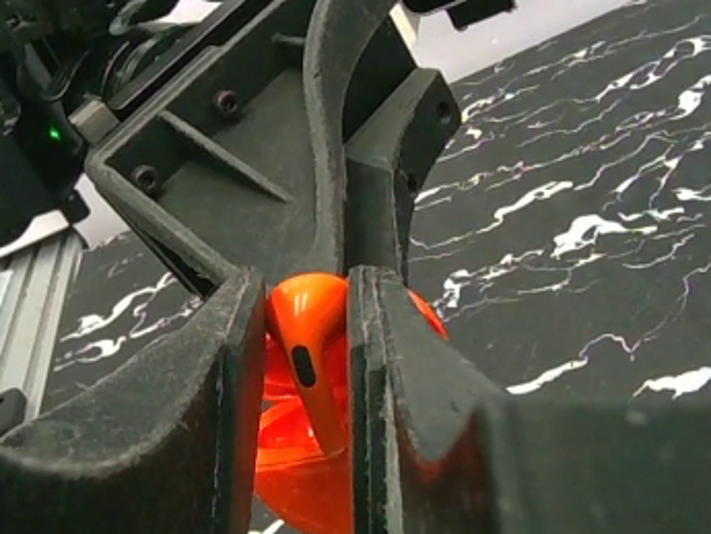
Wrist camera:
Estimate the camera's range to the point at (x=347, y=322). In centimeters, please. Around 13 cm
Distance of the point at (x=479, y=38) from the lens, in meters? Around 0.68 m
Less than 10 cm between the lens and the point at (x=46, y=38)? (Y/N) N
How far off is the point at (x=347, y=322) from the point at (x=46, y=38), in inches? Around 7 in
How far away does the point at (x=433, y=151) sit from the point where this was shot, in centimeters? Around 25 cm
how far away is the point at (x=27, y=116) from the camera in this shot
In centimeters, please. Around 29 cm
